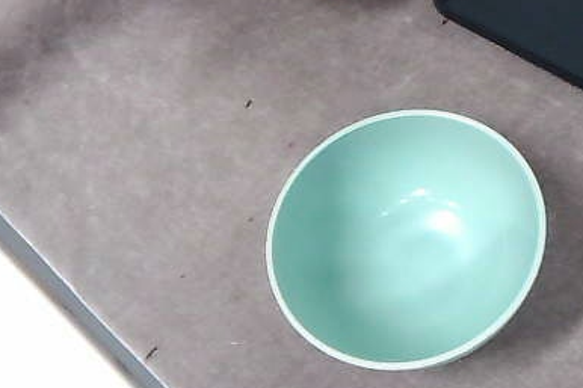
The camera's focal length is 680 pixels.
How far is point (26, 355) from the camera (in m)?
0.395
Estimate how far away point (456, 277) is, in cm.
32.4
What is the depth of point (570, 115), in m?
0.342
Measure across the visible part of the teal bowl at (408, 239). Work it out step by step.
True size ≈ 11.4 cm
Edge pixels: (266, 240), (545, 240)
Apparent size = 545 − 266 = 279 px
